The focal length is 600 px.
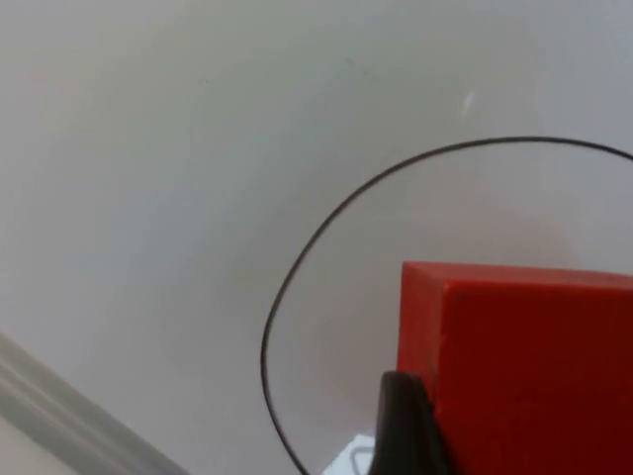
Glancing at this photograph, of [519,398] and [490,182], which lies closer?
[519,398]

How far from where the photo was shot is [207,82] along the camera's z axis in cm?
16.2

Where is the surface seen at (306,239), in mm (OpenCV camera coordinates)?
(-2, -4, 161)

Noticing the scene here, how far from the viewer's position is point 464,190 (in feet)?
0.522

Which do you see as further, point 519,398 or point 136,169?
point 136,169

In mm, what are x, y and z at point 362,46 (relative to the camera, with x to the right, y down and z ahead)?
(12, -55, 161)

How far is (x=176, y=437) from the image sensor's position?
161 millimetres

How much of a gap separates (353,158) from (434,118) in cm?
2.4

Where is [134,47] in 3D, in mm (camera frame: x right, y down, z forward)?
(-49, -56, 163)

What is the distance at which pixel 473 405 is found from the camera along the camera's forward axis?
0.300 feet

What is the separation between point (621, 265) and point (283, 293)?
8.9 centimetres

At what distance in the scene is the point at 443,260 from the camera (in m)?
0.159

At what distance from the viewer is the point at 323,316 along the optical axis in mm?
160

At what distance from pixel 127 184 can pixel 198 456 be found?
0.075 meters

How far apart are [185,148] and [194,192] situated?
12 millimetres

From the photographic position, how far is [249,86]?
0.162m

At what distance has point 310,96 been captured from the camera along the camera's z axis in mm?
161

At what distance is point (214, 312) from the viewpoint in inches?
6.35

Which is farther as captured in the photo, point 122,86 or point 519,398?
point 122,86

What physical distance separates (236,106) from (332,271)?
5.1 centimetres

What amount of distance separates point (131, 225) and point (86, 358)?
3.8cm
